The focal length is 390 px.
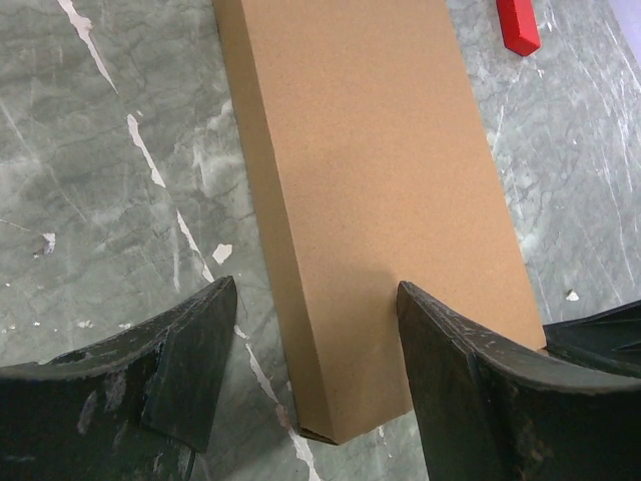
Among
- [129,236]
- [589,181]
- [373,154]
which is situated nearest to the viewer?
[129,236]

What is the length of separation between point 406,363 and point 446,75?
0.14 m

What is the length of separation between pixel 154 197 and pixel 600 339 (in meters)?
0.23

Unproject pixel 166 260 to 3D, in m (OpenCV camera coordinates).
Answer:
(-0.056, 0.006, 0.144)

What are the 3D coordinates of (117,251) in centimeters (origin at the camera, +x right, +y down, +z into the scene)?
(-7.1, 0.3, 13.7)

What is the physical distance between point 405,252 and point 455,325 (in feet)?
0.20

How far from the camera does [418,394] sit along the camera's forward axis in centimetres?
12.2

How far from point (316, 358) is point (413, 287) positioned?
43mm

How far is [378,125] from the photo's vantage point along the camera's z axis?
16.7 centimetres

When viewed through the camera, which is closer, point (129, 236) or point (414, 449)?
point (129, 236)

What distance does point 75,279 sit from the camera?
12.8 cm

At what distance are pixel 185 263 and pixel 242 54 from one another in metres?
0.09

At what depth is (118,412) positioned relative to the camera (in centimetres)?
7.1

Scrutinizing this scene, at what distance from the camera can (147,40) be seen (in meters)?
0.16

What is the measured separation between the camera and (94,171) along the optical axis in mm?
139

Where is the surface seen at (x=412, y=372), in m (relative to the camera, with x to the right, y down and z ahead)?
(0.031, 0.043, 0.130)

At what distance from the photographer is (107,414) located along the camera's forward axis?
0.220 ft

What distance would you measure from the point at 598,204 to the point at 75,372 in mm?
395

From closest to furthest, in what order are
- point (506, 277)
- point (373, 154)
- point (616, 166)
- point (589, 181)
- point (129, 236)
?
point (129, 236)
point (373, 154)
point (506, 277)
point (589, 181)
point (616, 166)

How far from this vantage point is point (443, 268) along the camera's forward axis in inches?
6.67

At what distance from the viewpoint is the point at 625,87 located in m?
0.44

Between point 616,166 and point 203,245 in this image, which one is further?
point 616,166

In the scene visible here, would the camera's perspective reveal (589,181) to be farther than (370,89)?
Yes
